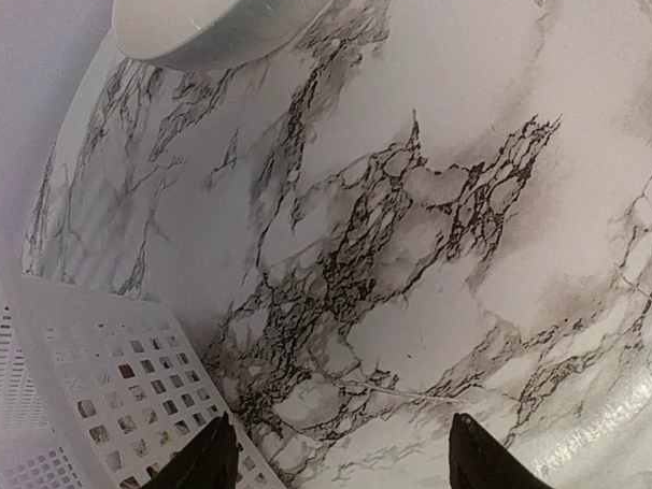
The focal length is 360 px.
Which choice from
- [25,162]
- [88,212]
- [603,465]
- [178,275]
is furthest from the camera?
[25,162]

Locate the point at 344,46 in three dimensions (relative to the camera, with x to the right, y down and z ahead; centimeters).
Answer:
(0.8, -9.1, 15.0)

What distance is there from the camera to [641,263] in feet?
0.328

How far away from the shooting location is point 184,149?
194 millimetres

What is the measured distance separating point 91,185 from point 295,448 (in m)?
0.240

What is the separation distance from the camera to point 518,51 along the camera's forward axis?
0.385 ft

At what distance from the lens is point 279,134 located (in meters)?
0.166

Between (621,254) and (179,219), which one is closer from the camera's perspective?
(621,254)

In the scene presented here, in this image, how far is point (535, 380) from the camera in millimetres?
119

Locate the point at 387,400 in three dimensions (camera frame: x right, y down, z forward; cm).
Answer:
(2.7, 6.8, 14.6)

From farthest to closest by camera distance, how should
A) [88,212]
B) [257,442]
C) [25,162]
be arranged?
[25,162] > [88,212] > [257,442]

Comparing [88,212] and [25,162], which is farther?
[25,162]

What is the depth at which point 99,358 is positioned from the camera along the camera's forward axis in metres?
0.120

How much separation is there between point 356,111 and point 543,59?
0.083m

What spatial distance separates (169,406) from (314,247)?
0.318ft

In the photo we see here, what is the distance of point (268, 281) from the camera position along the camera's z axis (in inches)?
6.71

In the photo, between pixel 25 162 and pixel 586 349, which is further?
pixel 25 162

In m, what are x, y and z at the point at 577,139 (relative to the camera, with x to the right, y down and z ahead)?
(0.094, -0.040, 0.110)

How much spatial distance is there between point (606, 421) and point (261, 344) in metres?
0.163

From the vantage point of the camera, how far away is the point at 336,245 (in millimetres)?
155

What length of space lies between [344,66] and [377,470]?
0.189 meters

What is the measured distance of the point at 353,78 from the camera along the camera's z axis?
0.149 m

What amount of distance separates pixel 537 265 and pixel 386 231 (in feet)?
0.201
